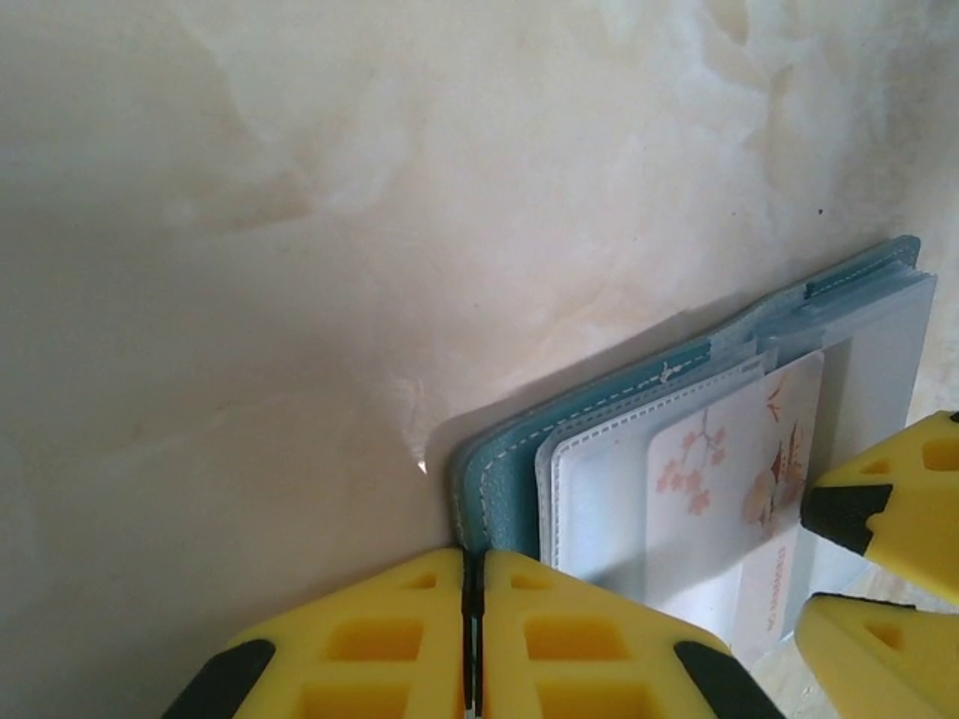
1. Based on the wrist camera, what up or down move of the end effector aligns it with the pale pinkish-white credit card at (x=727, y=468)? Give it in cm. Tell me briefly.
Go 0.3 centimetres up.
2. From the fingertips, how far forward (along the gripper axis) is the pale pinkish-white credit card at (x=727, y=468)? Give it in cm. Tell me briefly.
Something like 2.6 centimetres.
3. which way to nudge the arm for the pale pinkish-white credit card at (x=727, y=468), left or right
Tell me briefly.
The answer is right.
